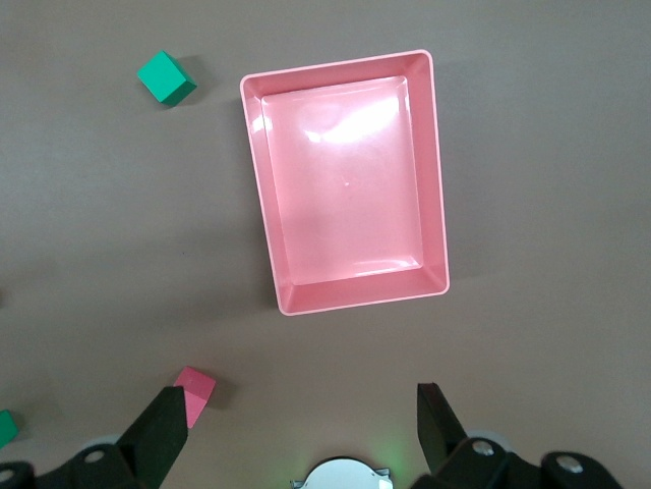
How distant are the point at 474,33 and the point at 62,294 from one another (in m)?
0.76

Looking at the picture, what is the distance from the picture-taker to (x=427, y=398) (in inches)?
5.35

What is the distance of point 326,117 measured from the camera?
0.59 meters

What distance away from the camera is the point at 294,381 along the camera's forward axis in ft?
2.27

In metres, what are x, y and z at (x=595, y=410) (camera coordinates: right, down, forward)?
(0.490, 0.300, 0.713)

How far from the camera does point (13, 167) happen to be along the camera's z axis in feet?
1.96

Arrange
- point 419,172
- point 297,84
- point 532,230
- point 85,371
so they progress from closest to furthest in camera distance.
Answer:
point 297,84
point 419,172
point 532,230
point 85,371

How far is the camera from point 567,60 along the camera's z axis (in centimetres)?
57.4

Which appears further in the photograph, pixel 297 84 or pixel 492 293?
pixel 492 293

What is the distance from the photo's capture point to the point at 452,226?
63.0cm

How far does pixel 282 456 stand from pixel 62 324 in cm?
45.2

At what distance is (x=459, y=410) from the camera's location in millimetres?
709

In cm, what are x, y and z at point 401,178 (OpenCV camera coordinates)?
(11.4, -10.4, 61.2)

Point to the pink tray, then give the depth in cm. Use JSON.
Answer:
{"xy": [437, 172], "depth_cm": 51.4}

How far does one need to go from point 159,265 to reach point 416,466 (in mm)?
592

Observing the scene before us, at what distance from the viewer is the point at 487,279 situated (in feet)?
2.14

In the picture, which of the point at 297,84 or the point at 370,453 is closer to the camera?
the point at 297,84

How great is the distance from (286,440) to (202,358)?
0.718ft
